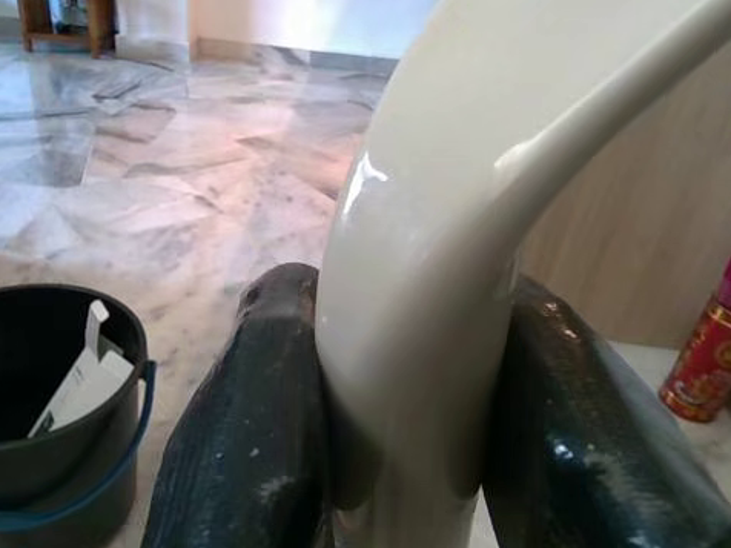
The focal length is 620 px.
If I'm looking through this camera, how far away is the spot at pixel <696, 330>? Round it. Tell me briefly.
The distance between the lens and the spot at pixel <696, 330> is 1.09 meters.
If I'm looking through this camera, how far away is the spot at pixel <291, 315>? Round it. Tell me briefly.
The distance between the lens and the spot at pixel <291, 315> is 0.07 meters.
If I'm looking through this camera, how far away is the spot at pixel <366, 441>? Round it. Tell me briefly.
The distance between the lens and the spot at pixel <366, 441> is 0.07 meters.
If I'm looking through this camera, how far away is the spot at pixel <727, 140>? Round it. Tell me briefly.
The distance between the lens and the spot at pixel <727, 140> is 1.08 meters.
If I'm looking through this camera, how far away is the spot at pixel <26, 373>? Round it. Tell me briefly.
The distance between the lens and the spot at pixel <26, 373> is 0.81 meters.
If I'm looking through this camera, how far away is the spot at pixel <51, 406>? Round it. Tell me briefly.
The distance between the lens and the spot at pixel <51, 406> is 0.78 meters.
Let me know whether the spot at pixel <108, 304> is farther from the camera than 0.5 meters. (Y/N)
Y
